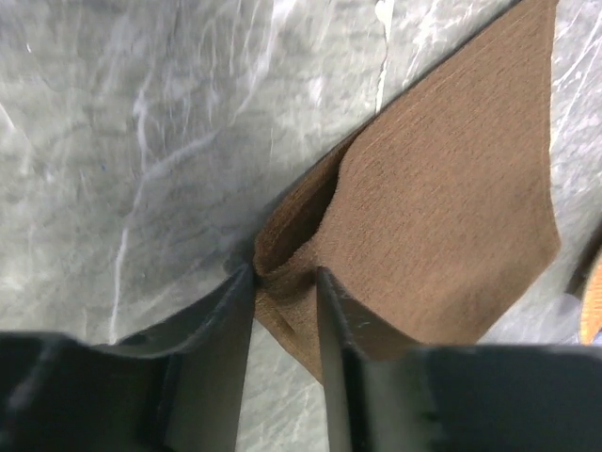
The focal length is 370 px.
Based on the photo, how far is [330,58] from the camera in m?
0.153

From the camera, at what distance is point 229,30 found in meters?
0.127

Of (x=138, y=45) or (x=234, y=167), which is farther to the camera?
(x=234, y=167)

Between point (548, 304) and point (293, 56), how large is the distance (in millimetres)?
469

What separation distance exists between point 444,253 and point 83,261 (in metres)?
0.212

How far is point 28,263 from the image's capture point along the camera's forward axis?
122 millimetres

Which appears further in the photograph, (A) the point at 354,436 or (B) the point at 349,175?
(B) the point at 349,175

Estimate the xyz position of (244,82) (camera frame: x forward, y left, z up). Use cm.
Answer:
(13.7, 2.1, 5.4)

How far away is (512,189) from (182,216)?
243mm

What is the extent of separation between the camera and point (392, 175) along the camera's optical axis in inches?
7.64

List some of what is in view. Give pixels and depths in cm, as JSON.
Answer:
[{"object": "napkin", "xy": [442, 217], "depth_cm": 23.5}]

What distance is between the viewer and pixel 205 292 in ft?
0.543

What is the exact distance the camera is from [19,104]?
0.341 feet

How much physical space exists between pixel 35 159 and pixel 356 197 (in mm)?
131

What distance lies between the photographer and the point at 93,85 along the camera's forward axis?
11.2 cm

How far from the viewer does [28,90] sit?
10.4 centimetres

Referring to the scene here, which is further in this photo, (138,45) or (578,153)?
(578,153)

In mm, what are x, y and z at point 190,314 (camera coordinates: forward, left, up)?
(91, 27, -21)
